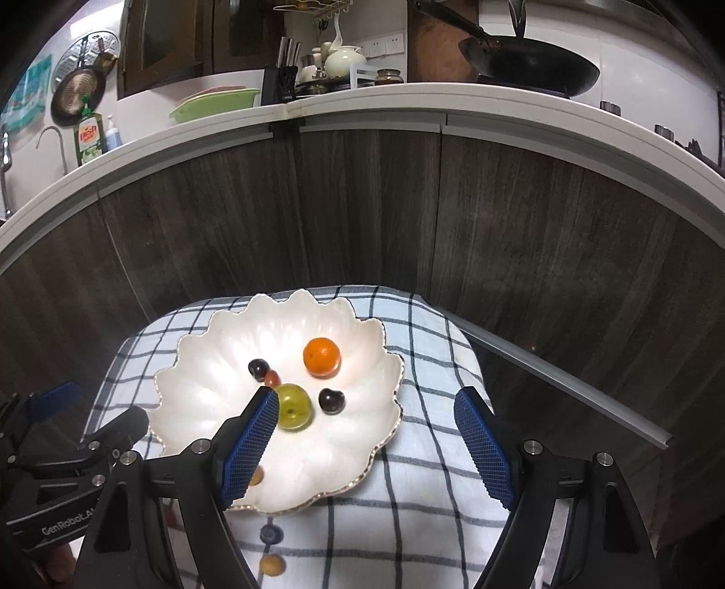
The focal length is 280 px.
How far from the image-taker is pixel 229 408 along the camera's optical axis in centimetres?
29.8

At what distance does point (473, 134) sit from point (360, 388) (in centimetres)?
35.8

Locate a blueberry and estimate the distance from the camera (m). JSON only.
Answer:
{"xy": [271, 534], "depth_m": 0.182}

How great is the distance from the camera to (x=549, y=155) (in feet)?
0.80

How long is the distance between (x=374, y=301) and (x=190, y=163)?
44.9 centimetres

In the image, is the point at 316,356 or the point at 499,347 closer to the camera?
the point at 316,356

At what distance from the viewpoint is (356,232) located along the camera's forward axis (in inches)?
22.07

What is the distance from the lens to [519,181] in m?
0.29

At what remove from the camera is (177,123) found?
59.9cm

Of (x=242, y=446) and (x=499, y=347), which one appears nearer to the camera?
(x=242, y=446)

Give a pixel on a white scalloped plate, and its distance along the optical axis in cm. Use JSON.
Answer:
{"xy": [212, 362], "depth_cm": 32.7}

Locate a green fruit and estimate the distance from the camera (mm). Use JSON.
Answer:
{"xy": [297, 406], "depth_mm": 260}

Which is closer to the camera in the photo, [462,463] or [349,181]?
[462,463]

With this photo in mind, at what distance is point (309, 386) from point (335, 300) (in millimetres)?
112

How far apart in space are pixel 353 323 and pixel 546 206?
0.959 feet

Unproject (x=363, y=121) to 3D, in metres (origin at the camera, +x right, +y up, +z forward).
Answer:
(-0.004, 0.329, 0.400)

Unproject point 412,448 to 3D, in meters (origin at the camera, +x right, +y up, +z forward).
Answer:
(0.047, -0.139, 0.260)

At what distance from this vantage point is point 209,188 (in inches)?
18.34

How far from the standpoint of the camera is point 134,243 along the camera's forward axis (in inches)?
15.21

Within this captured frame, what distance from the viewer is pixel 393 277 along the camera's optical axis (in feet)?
1.81

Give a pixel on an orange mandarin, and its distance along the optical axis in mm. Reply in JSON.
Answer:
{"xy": [321, 356], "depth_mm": 315}
